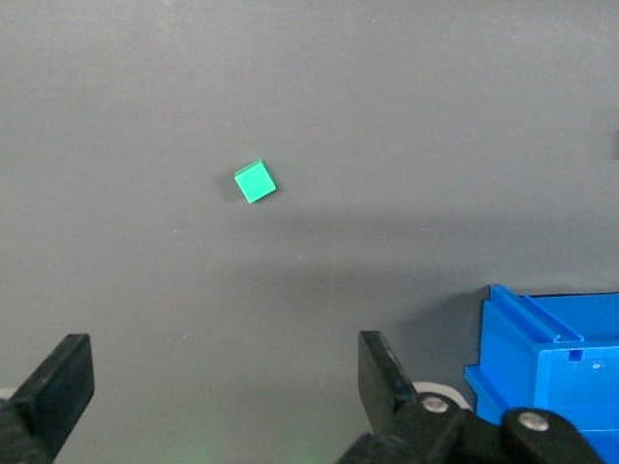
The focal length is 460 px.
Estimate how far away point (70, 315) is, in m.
0.582
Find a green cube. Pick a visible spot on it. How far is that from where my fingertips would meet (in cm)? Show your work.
Where the fingertips would meet: at (226, 362), depth ≈ 16.4 cm
Green cube: at (255, 181), depth ≈ 52.2 cm
Ahead = object depth - fingertip depth = 52.2 - 16.4 = 35.8 cm
Right of the fingertips ≈ 1.1 cm
Down from the fingertips ≈ -7.1 cm
Distance = sqrt(ahead^2 + right^2 + down^2) = sqrt(35.8^2 + 1.1^2 + (-7.1)^2) = 36.5 cm
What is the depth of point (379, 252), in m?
0.568
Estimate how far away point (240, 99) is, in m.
0.530
